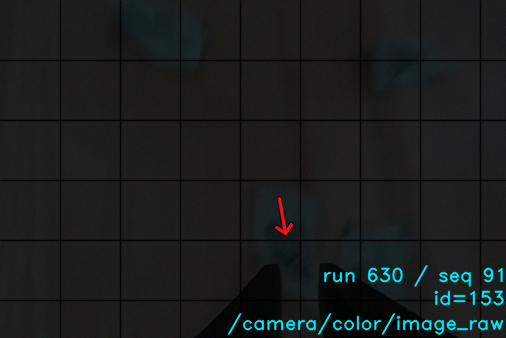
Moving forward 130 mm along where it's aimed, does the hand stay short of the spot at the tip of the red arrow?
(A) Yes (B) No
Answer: B
